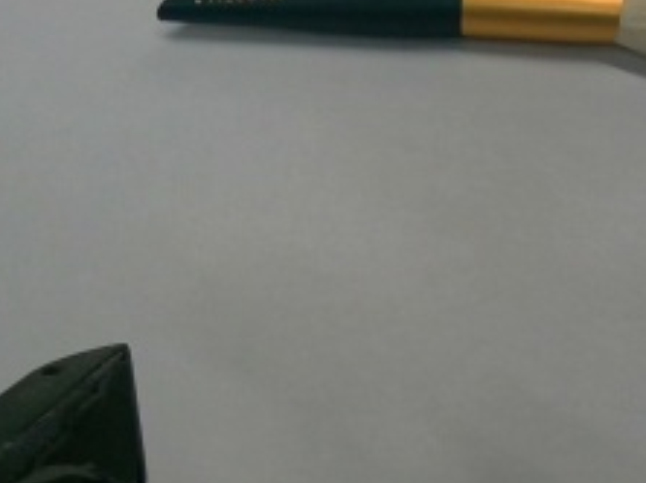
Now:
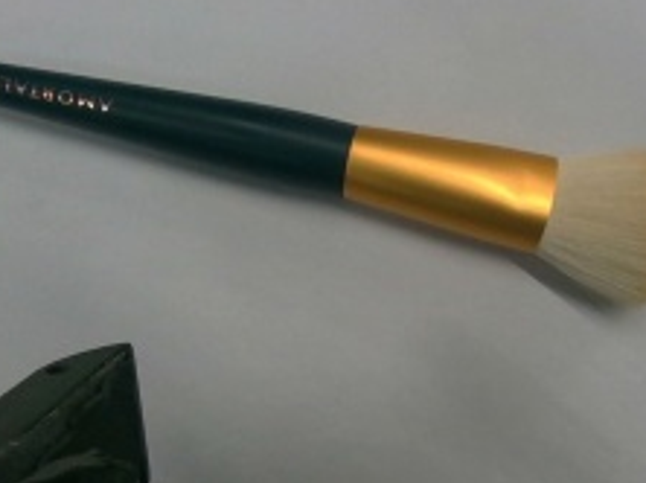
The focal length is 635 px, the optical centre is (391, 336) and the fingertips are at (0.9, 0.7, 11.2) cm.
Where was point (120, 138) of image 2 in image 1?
[291, 29]
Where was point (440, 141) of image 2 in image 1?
out of view
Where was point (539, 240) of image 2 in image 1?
[617, 27]
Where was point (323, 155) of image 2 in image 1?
out of view
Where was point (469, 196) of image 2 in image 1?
[560, 5]
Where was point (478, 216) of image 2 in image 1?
[568, 18]
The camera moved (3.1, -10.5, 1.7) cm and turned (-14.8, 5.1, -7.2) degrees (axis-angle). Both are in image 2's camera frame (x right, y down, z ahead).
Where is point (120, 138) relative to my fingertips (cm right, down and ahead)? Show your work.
In image 1: (291, 29)
Lens distortion: small
Corrected for the turn = (291, 29) rotated by (14.8, -5.1, 7.2) degrees = (267, -234)
Disparity in y = -234 - 138 = -372 px
Pixels from centre = -234 - 336 = -570 px
Depth = (focal length * move down - pixels from centre * move ahead) / disparity = (635 * (-10.5) - (-570) * 1.7) / (-372) = (-6667.5 - (-969)) / (-372) = -5698.5 / (-372) = 15.3 cm
Right of the camera = (x - centre x) * depth / focal length = (120 - 391) * 15.3 / 635 = -6.5 cm
Down from the camera = (y - centre y) * depth / focal length = (138 - 336) * 15.3 / 635 = -4.8 cm
Offset = (right, down, depth) - fingertips = (-6.5, -4.8, 15.3) - (0.9, 0.7, 11.2) = (-7.4, -5.5, 4.1) cm
Between the fingers? no
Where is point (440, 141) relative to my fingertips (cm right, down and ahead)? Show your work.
In image 1: out of view, so can't triangulate
Depth ≈ 14.4 cm
Right of the camera = (x - centre x) * depth / focal length = (440 - 391) * 14.4 / 635 = 1.1 cm
Down from the camera = (y - centre y) * depth / focal length = (141 - 336) * 14.4 / 635 = -4.4 cm
Offset = (right, down, depth) - fingertips = (1.1, -4.4, 14.4) - (0.9, 0.7, 11.2) = (0.2, -5.1, 3.2) cm
Between the fingers? no
